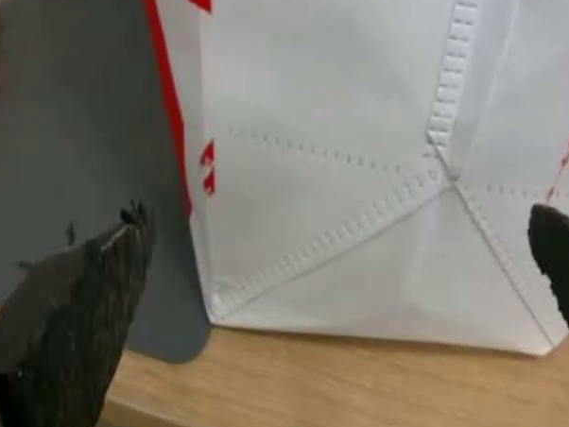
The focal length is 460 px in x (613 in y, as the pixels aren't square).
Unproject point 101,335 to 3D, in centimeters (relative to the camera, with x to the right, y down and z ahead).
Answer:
(-3.8, 1.9, 9.9)

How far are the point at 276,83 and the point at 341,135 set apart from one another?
0.099 ft

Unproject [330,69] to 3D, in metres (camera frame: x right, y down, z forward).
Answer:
(0.017, -0.040, 0.173)

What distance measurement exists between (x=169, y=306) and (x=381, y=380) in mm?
122

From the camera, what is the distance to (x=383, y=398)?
0.238 m

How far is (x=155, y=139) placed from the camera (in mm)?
342

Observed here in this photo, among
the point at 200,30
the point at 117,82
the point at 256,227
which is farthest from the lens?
the point at 117,82

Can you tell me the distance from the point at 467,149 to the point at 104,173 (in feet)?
0.793

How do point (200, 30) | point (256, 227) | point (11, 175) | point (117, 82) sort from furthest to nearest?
1. point (117, 82)
2. point (11, 175)
3. point (256, 227)
4. point (200, 30)

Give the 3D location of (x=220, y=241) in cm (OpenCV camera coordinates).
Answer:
(-3.0, 1.0, 22.4)

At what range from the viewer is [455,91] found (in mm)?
169

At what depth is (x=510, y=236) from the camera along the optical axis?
0.649ft

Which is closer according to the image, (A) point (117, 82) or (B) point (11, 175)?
(B) point (11, 175)

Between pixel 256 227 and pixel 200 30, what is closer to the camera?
pixel 200 30

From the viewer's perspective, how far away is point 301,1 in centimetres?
16.3

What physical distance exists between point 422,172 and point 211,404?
0.134 meters

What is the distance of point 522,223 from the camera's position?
19.4 cm

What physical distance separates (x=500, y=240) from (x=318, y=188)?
0.273 ft

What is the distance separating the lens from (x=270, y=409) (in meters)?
0.232

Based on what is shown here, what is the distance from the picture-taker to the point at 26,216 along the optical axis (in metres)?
0.299

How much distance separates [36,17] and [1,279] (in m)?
0.210

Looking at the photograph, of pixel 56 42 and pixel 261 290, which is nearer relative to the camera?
pixel 261 290

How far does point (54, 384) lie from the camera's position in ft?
0.270
